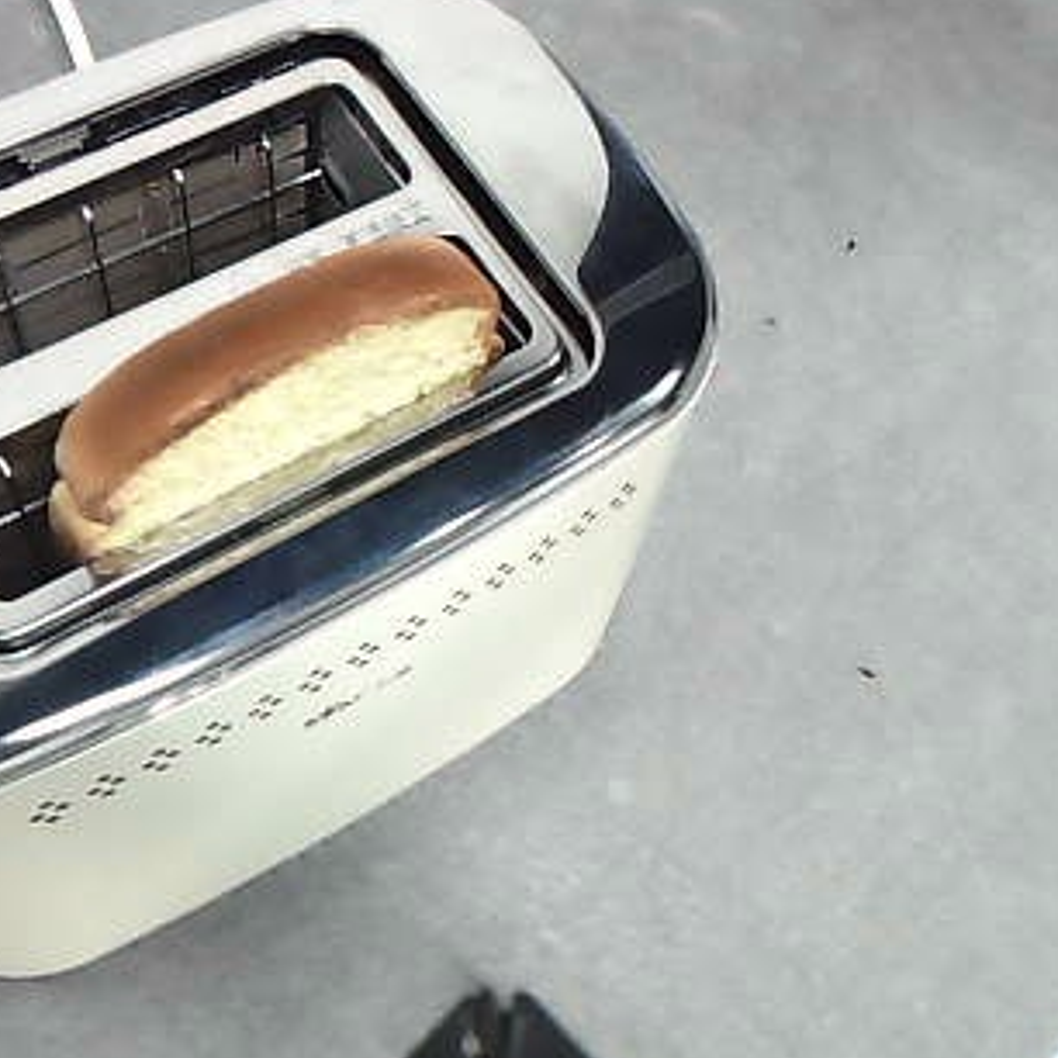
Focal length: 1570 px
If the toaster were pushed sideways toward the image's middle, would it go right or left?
Right.
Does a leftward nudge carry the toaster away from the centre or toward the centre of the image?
Away from the centre.
